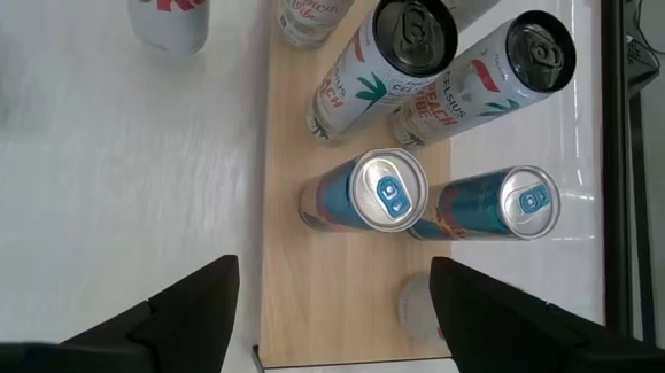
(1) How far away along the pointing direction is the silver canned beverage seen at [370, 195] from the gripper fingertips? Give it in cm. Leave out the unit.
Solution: 11.8
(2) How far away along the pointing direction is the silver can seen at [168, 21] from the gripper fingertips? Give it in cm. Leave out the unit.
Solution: 22.8
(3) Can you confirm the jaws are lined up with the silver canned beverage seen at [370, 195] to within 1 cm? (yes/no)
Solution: No
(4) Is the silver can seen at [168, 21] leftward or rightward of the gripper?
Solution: left
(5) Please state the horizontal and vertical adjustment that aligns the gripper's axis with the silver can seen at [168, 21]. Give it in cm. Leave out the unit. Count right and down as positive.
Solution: [-11.7, -9.2]
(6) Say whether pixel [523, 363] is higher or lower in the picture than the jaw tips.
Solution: Lower
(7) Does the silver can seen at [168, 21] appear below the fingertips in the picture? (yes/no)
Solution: No
